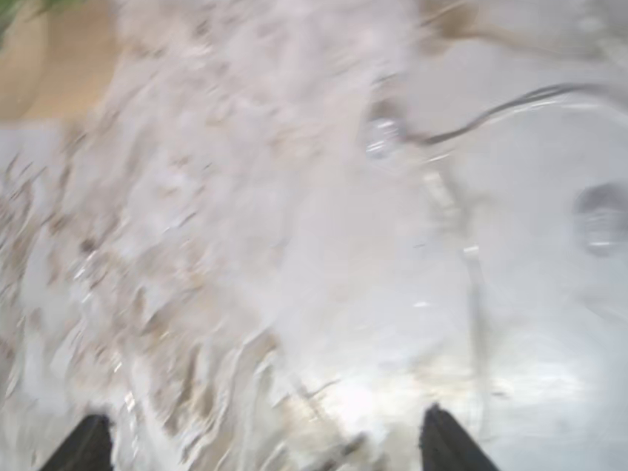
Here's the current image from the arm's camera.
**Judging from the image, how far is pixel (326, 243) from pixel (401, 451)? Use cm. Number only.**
10.0

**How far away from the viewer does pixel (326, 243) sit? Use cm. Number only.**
25.0

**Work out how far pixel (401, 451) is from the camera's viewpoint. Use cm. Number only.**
26.4

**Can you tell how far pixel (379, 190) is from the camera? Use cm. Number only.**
23.2

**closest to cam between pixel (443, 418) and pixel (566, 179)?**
pixel (443, 418)

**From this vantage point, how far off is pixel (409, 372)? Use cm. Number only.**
25.1

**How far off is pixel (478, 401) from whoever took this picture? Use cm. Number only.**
24.1

